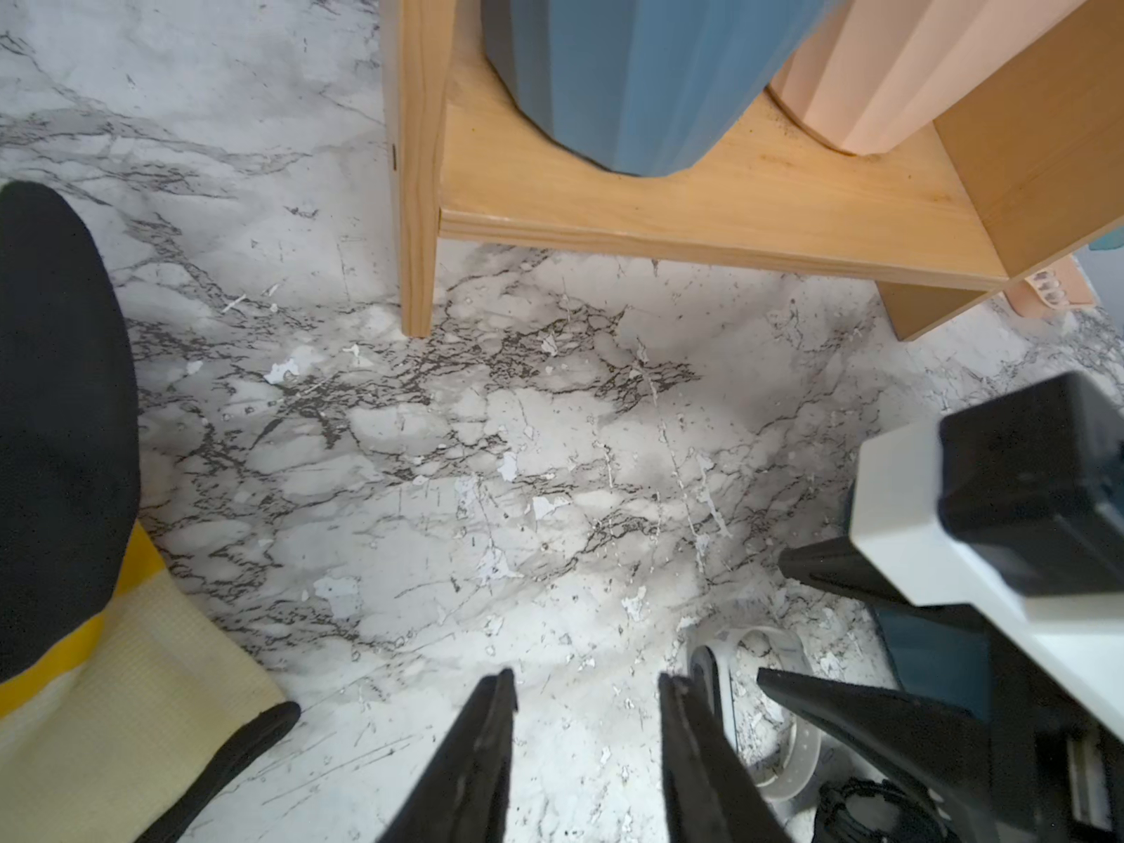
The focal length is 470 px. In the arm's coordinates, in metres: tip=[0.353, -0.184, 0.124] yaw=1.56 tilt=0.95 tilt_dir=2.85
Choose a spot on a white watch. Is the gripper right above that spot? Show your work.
White watch: pixel (806, 747)
Where the gripper would land: (485, 678)
Gap right in the image ≈ 0.154 m
Gap up in the image ≈ -0.030 m
Image right, in the arm's axes = (cos(yaw), sin(yaw)) = (cos(1.56), sin(1.56)) = (0.011, 1.000)
Image up, in the arm's axes = (-sin(yaw), cos(yaw)) = (-1.000, 0.011)
Move = gap right × image right + gap up × image up = 0.154 × (0.011, 1.000) + (-0.030) × (-1.000, 0.011) = (0.032, 0.154) m
Target = tip + move = (0.353, -0.184) + (0.032, 0.154) = (0.385, -0.030) m
Length of the move = √(0.032² + 0.154²) = 0.157 m
Lined up (within 0.02 m)? 0.157 ≥ 0.02, so no
